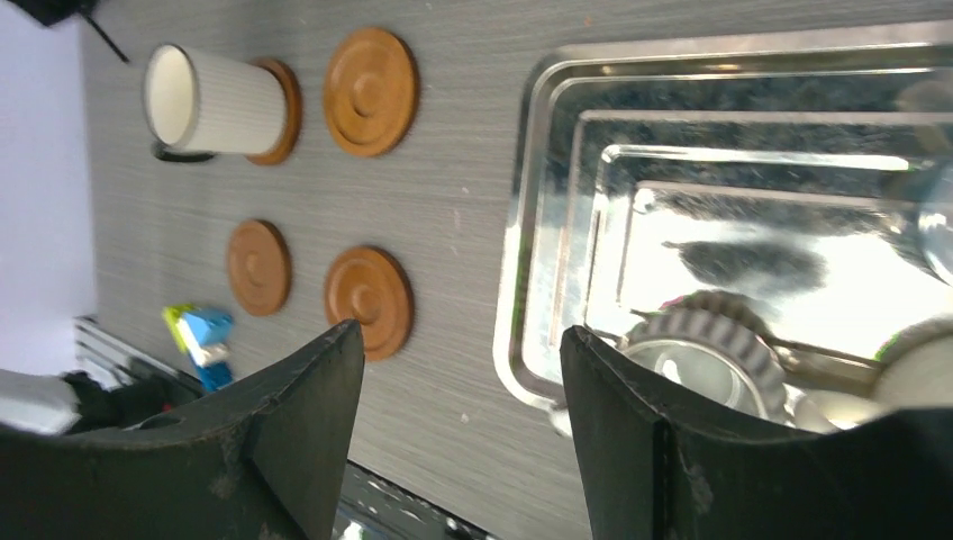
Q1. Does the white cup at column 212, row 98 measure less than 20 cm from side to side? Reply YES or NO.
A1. YES

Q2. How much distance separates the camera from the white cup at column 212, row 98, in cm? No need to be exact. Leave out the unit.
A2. 42

